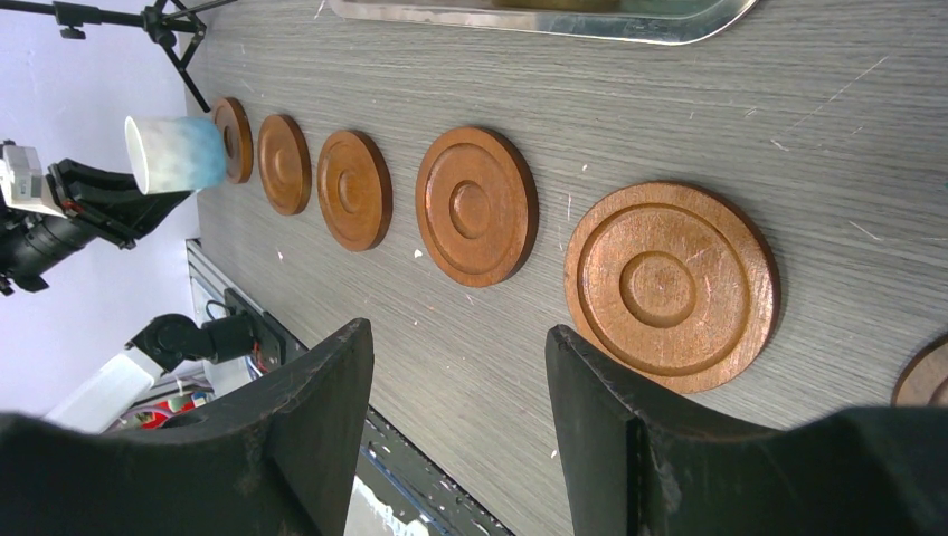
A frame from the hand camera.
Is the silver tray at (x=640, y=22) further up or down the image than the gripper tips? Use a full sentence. The silver tray at (x=640, y=22) is further up in the image.
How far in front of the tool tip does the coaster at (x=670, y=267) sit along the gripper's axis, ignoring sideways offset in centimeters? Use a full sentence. Counting only the direction the gripper points, the coaster at (x=670, y=267) is ahead of the jaw tips by 7.6 cm.
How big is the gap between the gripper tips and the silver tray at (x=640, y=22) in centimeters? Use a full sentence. The Euclidean distance from the gripper fingertips to the silver tray is 18.1 cm.
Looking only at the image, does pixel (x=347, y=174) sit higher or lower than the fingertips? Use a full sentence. Pixel (x=347, y=174) is higher in the image.
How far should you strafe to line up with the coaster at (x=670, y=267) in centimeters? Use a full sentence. The off-center distance of the coaster at (x=670, y=267) from the gripper centerline is 10.5 cm to the right.
